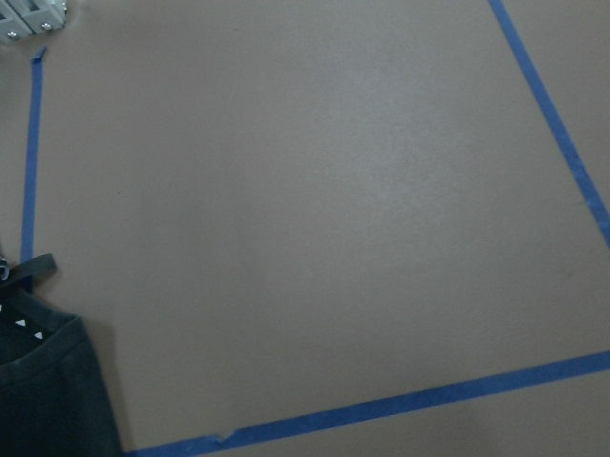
<question>In three-dimensional space, how far apart are the surface at 27,247 and the surface at 175,318, in metres?</question>
<answer>0.137 m</answer>
<question>Range to the surface at 285,313, in metres?</question>
<answer>0.289 m</answer>
<question>Does the surface at 27,247 lie beyond 0.2 m of the camera? Return a boolean.</question>
<answer>True</answer>
<question>Depth reading at the surface at 159,277, in metres?</question>
<answer>0.309 m</answer>
<question>What's the z-distance of the surface at 175,318 from the camera, in metres?</question>
<answer>0.297 m</answer>
<question>I'm wondering how far the surface at 105,291 is from the surface at 560,131. Give it in metres.</question>
<answer>0.342 m</answer>
<question>0.7 m — is the surface at 560,131 closer than that to the camera? Return a boolean.</question>
<answer>True</answer>
